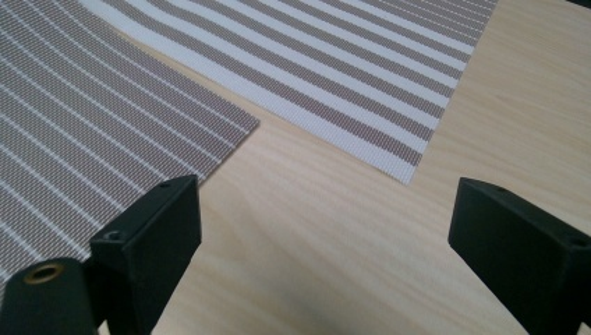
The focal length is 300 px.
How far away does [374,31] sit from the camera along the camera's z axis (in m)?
0.249

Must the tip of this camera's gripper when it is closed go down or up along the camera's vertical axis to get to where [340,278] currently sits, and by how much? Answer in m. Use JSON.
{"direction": "down", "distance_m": 0.049}

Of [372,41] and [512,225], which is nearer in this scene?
[512,225]

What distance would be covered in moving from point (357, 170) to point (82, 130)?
165 millimetres

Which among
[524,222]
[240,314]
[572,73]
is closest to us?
[524,222]

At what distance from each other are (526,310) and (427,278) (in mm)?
89

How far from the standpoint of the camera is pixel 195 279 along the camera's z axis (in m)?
0.147

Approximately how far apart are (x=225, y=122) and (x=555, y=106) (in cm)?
23.8

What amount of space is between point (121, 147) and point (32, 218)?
5.5 cm

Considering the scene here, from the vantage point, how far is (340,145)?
18.9 centimetres

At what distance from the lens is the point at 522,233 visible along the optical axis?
0.071 m

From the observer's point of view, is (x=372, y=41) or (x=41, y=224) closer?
(x=41, y=224)

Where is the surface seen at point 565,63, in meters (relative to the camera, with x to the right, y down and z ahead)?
(0.221, -0.085, 0.247)

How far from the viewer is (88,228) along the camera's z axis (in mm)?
153

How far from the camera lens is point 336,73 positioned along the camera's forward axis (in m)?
0.220

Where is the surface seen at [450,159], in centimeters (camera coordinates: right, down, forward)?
(9.8, -0.5, 19.1)

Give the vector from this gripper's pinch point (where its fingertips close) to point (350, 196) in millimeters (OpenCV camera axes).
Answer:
(23, 10, 62)

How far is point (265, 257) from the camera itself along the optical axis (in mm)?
154

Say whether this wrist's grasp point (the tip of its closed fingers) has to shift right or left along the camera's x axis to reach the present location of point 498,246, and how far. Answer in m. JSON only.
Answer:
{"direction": "right", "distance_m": 0.044}

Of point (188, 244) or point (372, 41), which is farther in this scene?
point (372, 41)

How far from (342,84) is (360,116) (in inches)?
1.18

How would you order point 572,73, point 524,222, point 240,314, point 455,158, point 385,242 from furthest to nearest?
point 572,73 → point 455,158 → point 385,242 → point 240,314 → point 524,222

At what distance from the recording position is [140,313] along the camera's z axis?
63mm

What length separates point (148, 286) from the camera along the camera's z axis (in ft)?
0.218

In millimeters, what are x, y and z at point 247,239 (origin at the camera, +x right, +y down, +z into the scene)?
(-25, 38, 158)

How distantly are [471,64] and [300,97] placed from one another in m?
0.144

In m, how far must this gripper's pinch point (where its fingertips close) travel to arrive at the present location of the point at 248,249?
0.065
